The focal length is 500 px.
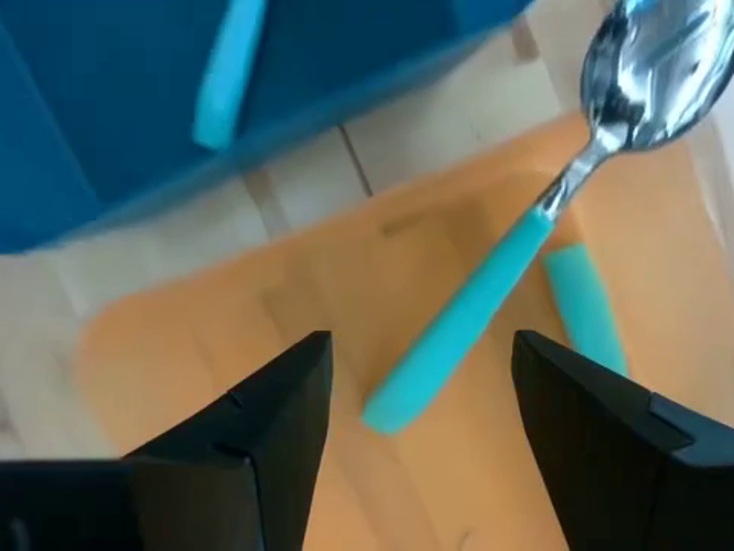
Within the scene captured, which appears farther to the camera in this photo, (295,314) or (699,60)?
(295,314)

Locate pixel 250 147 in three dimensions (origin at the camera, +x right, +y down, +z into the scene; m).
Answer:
(-0.033, -0.036, 0.141)

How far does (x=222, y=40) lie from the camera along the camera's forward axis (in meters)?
0.189

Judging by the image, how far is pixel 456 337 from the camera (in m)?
0.175

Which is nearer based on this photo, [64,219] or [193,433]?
[193,433]

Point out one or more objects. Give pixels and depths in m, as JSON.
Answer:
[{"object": "teal-handled spoon", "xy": [543, 230], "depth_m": 0.154}]

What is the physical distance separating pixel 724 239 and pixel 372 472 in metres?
0.180

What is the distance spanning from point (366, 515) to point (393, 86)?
0.571ft

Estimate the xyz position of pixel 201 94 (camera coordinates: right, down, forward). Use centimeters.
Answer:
(-6.3, -6.9, 19.2)

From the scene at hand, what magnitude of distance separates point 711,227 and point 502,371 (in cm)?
10.8

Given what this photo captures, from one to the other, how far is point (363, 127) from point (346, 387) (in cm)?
10.8

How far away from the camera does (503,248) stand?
0.528ft

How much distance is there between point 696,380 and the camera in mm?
209

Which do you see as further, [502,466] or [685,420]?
[502,466]

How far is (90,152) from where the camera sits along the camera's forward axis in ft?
0.663

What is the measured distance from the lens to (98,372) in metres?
0.212

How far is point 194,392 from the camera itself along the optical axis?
21.3cm

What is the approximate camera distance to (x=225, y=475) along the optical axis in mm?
50
